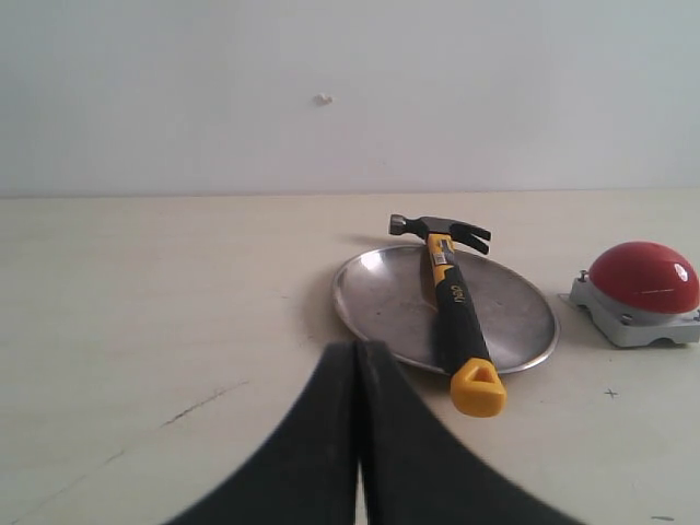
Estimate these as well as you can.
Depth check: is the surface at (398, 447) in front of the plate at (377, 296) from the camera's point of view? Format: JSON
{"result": true}
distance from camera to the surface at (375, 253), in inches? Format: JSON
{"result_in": 21.7}
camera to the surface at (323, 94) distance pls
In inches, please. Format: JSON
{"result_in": 25.8}
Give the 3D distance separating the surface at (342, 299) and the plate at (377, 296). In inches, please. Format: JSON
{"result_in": 1.6}
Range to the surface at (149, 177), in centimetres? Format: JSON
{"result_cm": 66.2}
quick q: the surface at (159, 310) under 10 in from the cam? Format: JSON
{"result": false}
